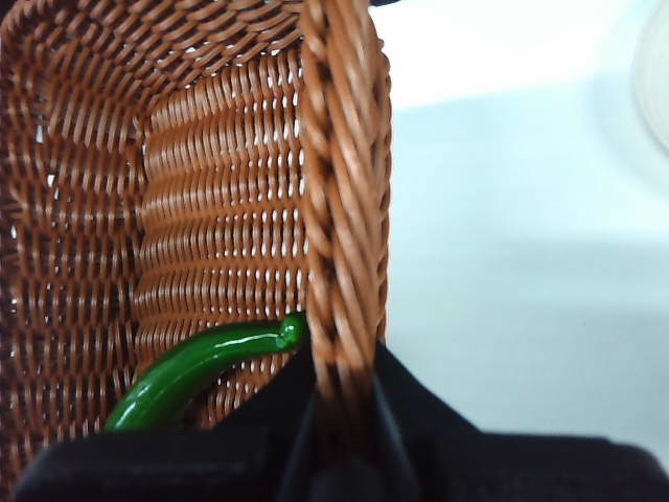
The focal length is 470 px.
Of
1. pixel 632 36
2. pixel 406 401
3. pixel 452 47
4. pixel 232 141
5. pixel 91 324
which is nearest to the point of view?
pixel 406 401

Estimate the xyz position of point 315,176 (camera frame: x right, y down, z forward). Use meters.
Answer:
(-0.006, -0.016, 0.101)

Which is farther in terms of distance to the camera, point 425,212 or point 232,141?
point 425,212

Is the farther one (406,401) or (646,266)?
(646,266)

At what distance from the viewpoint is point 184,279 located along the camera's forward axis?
0.739 feet

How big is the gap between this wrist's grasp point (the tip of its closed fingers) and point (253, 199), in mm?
101

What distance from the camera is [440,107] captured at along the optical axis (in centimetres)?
36.9

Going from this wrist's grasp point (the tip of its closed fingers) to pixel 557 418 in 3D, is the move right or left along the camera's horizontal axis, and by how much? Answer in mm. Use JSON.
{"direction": "right", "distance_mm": 116}

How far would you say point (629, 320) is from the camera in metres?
0.261

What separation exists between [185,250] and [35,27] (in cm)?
11.5

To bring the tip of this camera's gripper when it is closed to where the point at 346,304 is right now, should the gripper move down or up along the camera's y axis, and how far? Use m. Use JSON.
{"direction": "up", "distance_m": 0.018}

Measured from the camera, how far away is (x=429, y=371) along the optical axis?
0.297m

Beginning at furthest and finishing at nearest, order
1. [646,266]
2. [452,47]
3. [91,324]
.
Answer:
1. [452,47]
2. [646,266]
3. [91,324]

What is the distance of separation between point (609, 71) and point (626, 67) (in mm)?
10

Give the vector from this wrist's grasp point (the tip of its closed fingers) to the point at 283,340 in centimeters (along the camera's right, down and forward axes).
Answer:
(-2.2, 0.2, 4.2)

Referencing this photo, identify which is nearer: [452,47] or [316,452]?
[316,452]

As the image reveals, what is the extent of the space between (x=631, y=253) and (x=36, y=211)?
316mm

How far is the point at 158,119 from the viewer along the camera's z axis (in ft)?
0.800

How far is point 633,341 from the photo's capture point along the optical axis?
0.256 m

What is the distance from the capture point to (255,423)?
81 millimetres

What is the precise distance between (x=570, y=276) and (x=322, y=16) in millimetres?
237

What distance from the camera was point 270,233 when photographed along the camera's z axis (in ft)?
0.636

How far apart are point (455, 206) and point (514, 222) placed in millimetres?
42

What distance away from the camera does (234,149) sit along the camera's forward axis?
0.210 m

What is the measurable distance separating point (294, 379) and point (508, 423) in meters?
0.211

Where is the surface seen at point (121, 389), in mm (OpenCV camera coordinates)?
(-114, 72, 245)

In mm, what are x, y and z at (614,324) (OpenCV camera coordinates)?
(150, 42, 263)
